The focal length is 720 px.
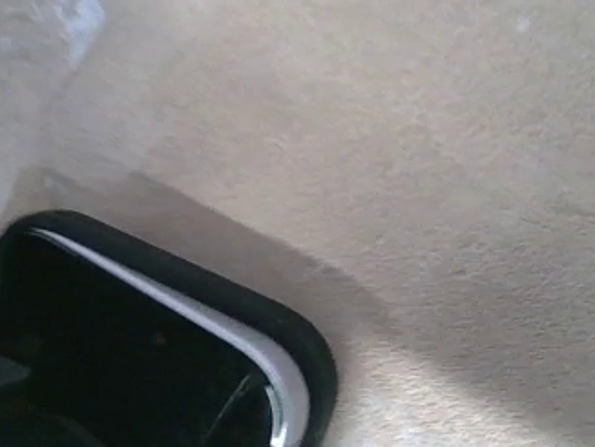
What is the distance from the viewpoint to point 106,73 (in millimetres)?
144

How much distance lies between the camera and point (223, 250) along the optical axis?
0.447ft

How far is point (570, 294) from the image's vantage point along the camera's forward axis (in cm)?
11.3

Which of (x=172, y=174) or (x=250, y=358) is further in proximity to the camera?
(x=172, y=174)

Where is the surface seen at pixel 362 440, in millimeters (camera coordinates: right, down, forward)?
(11, 39, 128)

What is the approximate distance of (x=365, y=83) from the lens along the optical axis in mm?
123

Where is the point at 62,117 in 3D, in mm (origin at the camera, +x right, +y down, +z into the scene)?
(-50, -23, 150)

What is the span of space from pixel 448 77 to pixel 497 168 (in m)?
0.02

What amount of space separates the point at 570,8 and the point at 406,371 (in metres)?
0.06

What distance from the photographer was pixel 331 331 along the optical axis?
0.13 m

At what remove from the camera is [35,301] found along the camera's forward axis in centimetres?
13.9

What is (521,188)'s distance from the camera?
114 millimetres

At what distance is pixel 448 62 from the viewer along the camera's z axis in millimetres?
117

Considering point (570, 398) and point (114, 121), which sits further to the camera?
point (114, 121)

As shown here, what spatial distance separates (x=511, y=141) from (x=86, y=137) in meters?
0.08

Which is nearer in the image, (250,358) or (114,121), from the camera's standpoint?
(250,358)

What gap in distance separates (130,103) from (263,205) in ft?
0.12

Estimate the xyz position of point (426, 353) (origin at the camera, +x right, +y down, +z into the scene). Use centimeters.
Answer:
(2.1, 2.2, 12.2)

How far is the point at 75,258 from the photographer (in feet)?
0.43

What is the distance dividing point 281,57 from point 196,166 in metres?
0.03

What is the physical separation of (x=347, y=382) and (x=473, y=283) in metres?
0.03
